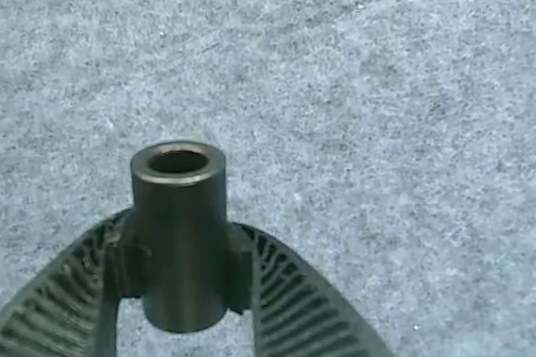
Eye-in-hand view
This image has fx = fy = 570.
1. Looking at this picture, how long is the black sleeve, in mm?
38 mm.
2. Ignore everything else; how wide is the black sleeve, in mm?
21 mm.
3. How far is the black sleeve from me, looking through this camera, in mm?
106 mm.
